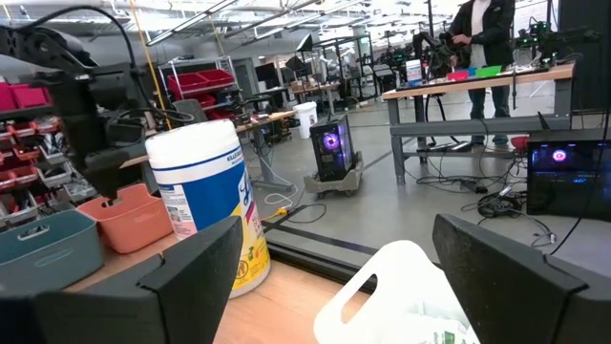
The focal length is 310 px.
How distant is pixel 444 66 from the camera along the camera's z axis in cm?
176.8

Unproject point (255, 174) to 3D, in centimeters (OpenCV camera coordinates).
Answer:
(-50.5, 1.1, 306.6)

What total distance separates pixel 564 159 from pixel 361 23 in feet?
11.835

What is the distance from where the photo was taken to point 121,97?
1.643ft

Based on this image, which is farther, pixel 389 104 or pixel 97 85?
pixel 389 104

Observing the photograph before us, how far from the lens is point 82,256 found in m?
0.508

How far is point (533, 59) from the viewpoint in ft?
5.505

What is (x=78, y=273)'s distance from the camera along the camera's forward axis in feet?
1.667

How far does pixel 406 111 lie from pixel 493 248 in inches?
106.76

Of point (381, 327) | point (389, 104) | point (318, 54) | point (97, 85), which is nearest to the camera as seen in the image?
point (381, 327)

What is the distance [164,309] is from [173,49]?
4.558 meters

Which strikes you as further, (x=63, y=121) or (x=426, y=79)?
(x=426, y=79)

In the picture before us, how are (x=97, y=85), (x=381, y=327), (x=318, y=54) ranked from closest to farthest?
(x=381, y=327)
(x=97, y=85)
(x=318, y=54)

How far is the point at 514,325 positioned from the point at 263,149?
2.635 meters

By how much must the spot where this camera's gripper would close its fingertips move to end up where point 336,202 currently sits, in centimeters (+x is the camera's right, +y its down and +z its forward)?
(21.2, 19.4, 217.7)

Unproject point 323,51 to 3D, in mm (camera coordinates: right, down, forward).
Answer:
(238, -1732, 4378)

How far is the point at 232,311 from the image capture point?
1.246 ft

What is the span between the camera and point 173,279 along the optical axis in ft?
0.209

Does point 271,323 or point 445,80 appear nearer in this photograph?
point 271,323

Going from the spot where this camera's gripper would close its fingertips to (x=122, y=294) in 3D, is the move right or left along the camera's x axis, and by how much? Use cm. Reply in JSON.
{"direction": "left", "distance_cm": 4.4}

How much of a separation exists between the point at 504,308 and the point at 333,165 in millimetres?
2348

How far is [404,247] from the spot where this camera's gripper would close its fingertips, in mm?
219

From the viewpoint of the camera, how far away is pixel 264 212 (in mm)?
2345

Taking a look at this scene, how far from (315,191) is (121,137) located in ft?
6.479

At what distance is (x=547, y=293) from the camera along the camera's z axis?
6.2 centimetres

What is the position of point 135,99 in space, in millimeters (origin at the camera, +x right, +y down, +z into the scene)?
(-284, -122, 509)

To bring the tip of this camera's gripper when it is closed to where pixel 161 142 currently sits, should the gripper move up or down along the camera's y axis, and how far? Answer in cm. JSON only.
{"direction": "up", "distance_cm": 5.0}
